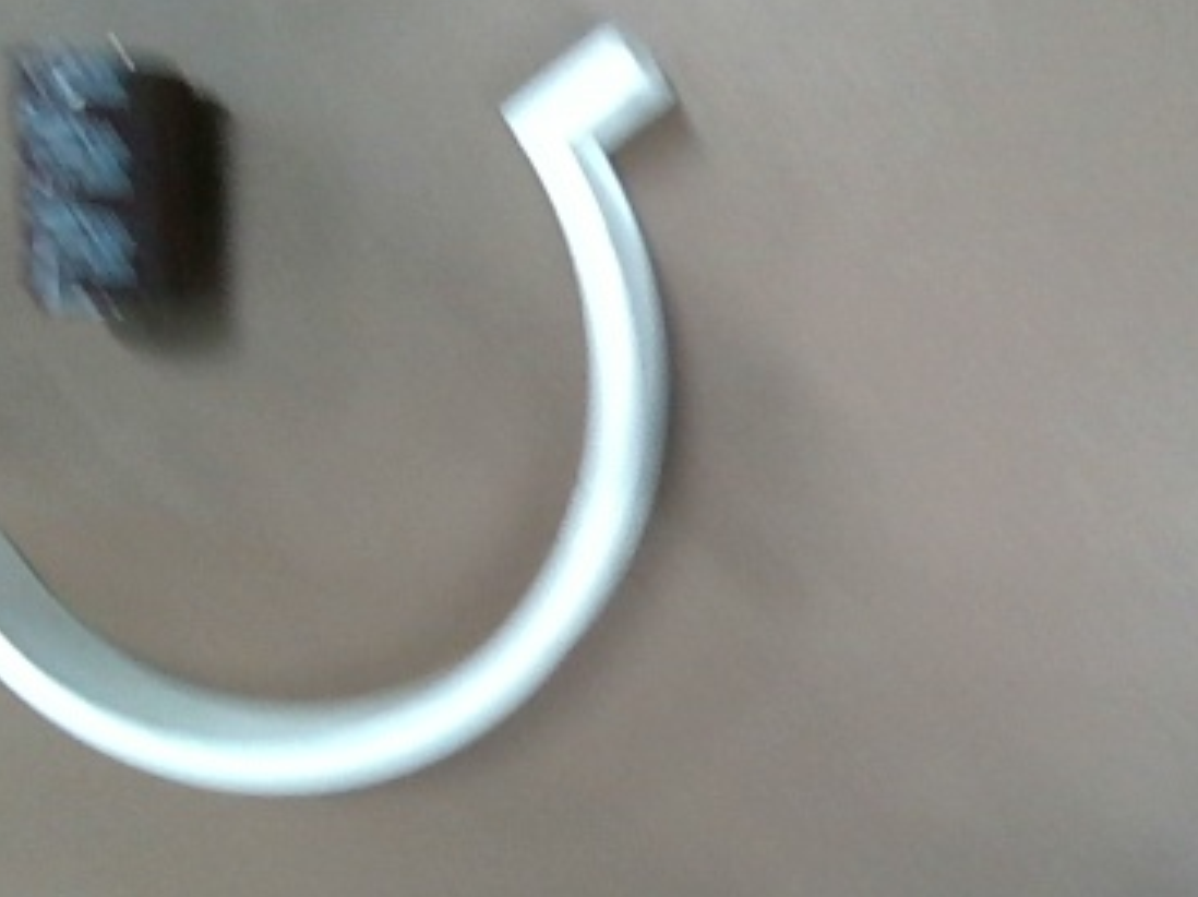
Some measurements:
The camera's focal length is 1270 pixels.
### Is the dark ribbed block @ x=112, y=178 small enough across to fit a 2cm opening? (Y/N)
N

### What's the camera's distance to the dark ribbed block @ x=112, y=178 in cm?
Approximately 23.0cm

